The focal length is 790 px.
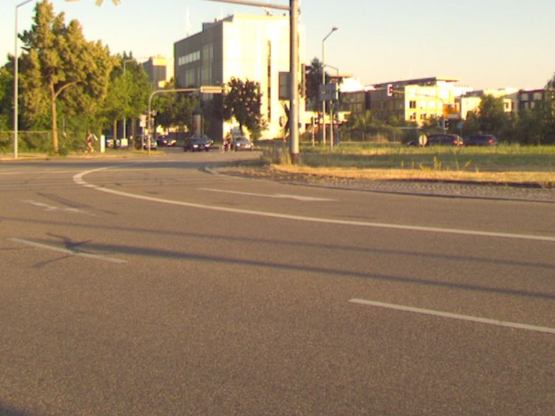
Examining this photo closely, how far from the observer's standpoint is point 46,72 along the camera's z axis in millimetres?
54039

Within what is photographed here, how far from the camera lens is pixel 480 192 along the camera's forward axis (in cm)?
1644

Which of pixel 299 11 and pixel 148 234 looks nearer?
pixel 148 234

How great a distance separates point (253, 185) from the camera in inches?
803

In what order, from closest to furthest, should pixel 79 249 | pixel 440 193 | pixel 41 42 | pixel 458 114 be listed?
1. pixel 79 249
2. pixel 440 193
3. pixel 41 42
4. pixel 458 114

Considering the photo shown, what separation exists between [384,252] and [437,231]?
194cm

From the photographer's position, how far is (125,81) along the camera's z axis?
7881 centimetres

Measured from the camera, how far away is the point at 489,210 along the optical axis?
13.7 metres

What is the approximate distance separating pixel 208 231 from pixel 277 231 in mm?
1005

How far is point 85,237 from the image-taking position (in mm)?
11261

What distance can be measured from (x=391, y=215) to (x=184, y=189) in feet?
24.7

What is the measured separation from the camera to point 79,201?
16860 millimetres

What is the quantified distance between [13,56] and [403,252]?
4454 centimetres

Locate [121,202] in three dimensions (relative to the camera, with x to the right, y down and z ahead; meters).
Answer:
(-3.23, -0.12, 16.31)

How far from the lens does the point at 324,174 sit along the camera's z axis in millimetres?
23953

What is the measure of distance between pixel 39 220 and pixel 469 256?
750cm

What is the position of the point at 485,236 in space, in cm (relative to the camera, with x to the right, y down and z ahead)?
(276, 35, 1058)

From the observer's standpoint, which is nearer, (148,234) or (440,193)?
(148,234)

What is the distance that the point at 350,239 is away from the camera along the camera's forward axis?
1056cm

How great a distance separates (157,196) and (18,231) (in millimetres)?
5906

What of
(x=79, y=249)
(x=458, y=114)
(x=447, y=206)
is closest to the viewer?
(x=79, y=249)

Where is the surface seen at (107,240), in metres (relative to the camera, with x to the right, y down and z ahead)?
(-2.31, 0.42, 10.80)

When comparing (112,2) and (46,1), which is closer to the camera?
(112,2)
